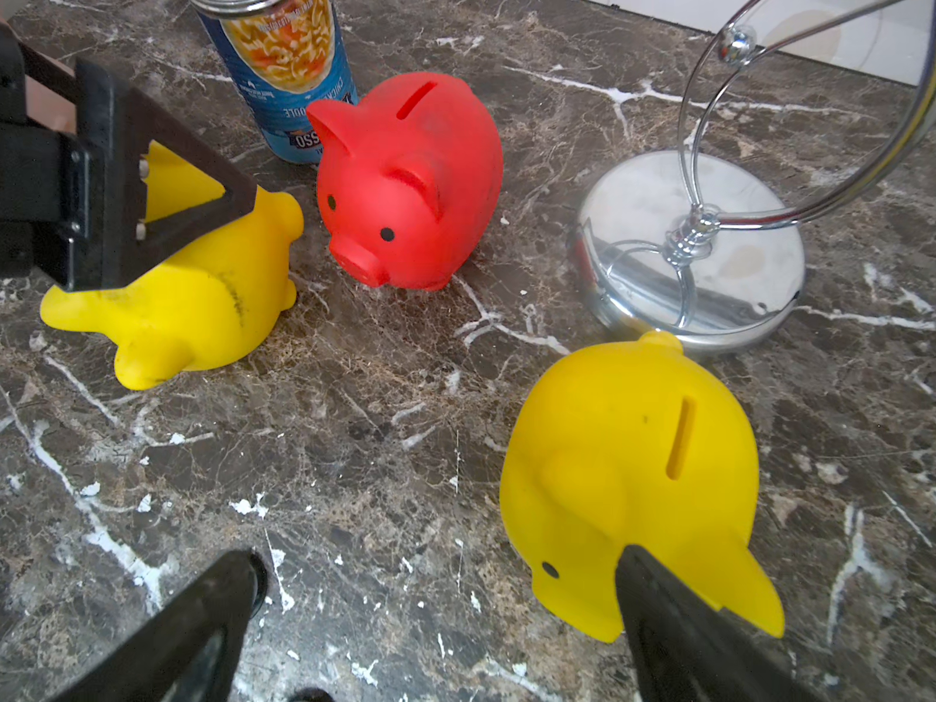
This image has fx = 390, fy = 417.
1. Up or down from the gripper's aim in the wrist cam: how far to the tipped yellow pig near (x=195, y=303) (inches)? Answer in JSON. Count down as positive.
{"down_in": -0.7}
2. Along the approach direction, how far must the gripper still advance to reach the tipped yellow pig near (x=195, y=303) (inches)? Answer in JSON.
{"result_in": 4.9}
3. How far to the side of the end effector does the tipped yellow pig near (x=195, y=303) lie (inches)? Answer in JSON. Positive means right.
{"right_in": -4.8}
